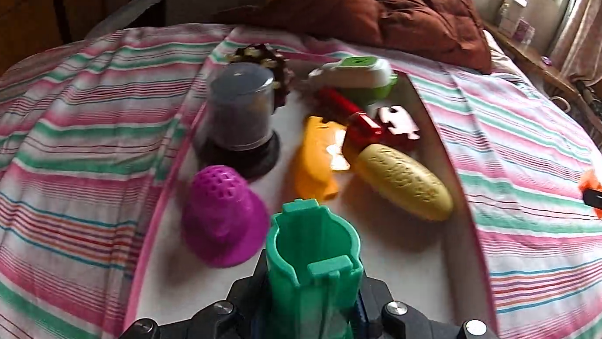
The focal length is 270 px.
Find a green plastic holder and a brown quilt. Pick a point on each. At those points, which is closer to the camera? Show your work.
Green plastic holder: at (313, 249), depth ≈ 10.1 cm
Brown quilt: at (422, 12), depth ≈ 37.5 cm
Comparison: 10.1 < 37.5
Closer to the camera: green plastic holder
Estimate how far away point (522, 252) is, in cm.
18.1
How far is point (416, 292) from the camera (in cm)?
14.8
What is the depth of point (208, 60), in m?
0.276
